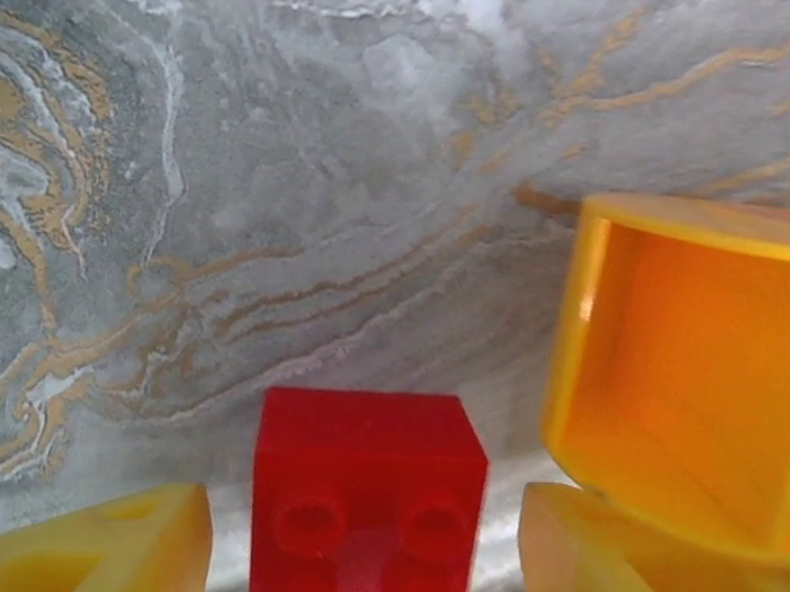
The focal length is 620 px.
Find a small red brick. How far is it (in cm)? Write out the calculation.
Position in the image: (367, 537)
Edges: (251, 517), (476, 527)
Size in pixels = sqrt((476 - 251)**2 + (527 - 517)**2) = 225 px
Real size ~ 3.1 cm
Depth = focal length * real size / size in pixels = 620 * 3.1 / 225 = 8.5 cm
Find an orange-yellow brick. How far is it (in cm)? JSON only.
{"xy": [701, 364], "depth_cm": 6.4}
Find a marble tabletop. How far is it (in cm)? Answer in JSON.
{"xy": [162, 223], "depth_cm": 8.9}
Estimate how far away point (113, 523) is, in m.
0.076
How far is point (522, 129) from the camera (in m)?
0.088
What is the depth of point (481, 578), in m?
0.111
